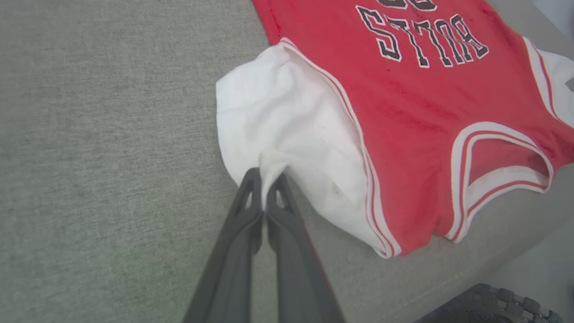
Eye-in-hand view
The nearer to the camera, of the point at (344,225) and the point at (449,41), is the point at (344,225).
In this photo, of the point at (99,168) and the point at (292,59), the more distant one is the point at (292,59).
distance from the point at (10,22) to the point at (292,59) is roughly 0.190 m
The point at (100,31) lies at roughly 0.164 m from the camera.
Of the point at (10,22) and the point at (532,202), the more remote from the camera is the point at (532,202).
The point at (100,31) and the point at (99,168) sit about 0.100 m from each other.
